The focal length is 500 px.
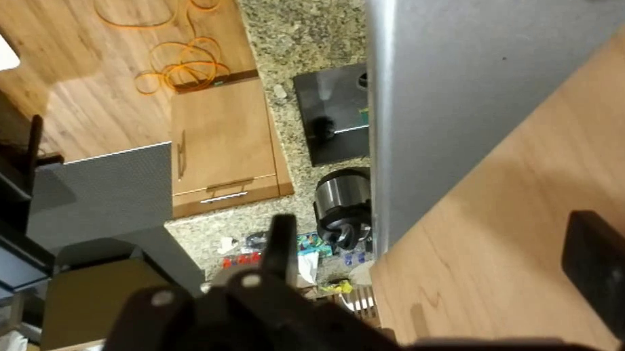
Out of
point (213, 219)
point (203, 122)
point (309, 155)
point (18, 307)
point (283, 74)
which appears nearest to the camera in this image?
point (283, 74)

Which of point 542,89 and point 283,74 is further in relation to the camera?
point 283,74

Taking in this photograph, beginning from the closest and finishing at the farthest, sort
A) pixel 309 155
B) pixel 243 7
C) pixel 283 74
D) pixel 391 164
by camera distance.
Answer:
pixel 391 164 < pixel 243 7 < pixel 283 74 < pixel 309 155

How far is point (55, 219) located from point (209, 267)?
1.896m

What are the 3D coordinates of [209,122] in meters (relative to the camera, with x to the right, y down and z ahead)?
(-0.573, -0.298, 2.830)

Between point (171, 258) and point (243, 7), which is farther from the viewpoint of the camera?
point (171, 258)

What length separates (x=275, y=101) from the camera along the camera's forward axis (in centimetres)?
178.3

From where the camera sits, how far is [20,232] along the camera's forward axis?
8.860 ft

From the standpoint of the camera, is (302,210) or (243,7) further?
(302,210)

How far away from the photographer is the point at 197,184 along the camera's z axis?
8.313ft

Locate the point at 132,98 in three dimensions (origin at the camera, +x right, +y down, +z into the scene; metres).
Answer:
(-1.081, -0.465, 3.090)

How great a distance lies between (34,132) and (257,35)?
6.990 feet

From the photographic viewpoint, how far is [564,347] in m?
0.093

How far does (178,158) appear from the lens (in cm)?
268.2

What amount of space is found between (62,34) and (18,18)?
0.642ft

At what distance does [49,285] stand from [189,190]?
9.810 feet

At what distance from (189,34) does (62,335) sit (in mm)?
3083

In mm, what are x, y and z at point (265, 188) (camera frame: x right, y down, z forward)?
(-226, 65, 2447)

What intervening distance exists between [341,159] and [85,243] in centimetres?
316.7

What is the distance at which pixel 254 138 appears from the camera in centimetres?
269.7

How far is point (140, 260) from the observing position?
480.1cm

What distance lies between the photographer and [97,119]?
125.27 inches

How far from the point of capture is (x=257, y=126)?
274.9 centimetres
